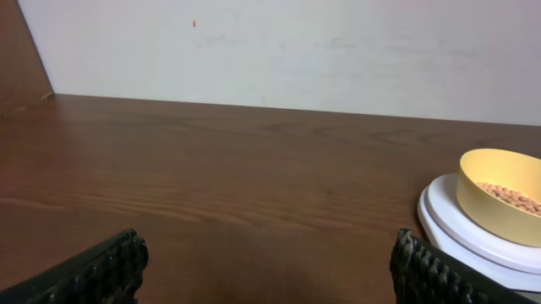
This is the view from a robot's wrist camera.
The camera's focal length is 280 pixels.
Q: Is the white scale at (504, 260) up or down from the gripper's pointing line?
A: down
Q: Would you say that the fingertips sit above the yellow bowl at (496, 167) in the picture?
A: no
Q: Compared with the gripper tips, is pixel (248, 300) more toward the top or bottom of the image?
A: bottom
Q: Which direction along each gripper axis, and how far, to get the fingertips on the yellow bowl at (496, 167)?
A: right by 26.6 cm / down by 8.6 cm / forward by 21.2 cm
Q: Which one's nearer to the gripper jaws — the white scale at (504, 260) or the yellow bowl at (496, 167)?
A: the white scale
